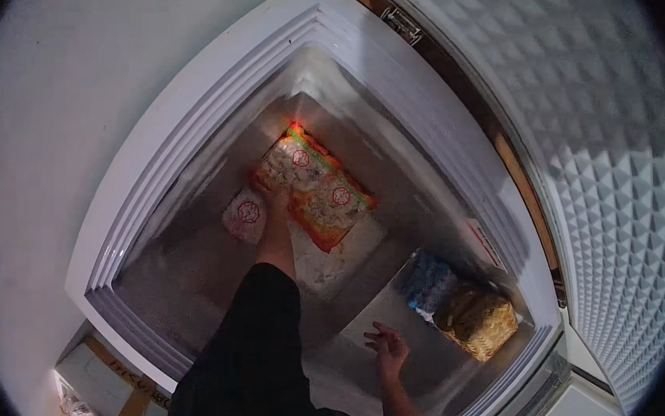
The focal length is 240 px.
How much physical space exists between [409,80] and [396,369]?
46.9 centimetres

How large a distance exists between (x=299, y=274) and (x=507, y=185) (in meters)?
0.855

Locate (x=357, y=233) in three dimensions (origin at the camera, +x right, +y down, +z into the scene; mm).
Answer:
(97, 98, 943)

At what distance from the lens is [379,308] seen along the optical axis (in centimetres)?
74.3

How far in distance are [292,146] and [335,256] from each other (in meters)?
0.491

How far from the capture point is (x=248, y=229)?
0.790 m

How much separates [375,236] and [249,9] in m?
0.874

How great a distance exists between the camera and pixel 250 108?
0.274 metres

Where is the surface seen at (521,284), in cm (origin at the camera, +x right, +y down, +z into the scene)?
(34.6, 14.0, 32.6)

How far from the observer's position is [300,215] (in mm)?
704

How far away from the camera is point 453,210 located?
34.0 centimetres

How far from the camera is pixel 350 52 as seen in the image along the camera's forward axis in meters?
0.227

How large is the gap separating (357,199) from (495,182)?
0.477 meters

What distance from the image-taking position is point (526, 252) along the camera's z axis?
291 mm

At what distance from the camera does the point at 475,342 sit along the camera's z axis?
408 mm

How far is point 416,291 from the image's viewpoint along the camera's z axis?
66.6cm

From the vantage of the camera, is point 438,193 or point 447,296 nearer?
point 438,193

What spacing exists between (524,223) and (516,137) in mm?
153

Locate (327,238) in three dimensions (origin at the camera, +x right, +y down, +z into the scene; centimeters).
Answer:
(-1.4, 9.0, 71.3)
